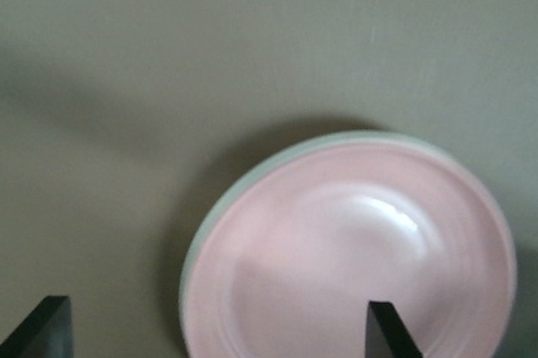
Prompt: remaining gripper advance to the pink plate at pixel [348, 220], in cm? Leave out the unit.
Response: 13.3

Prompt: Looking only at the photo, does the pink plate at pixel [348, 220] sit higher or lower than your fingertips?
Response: higher

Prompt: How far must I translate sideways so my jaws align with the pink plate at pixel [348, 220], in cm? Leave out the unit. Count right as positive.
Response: +6.8

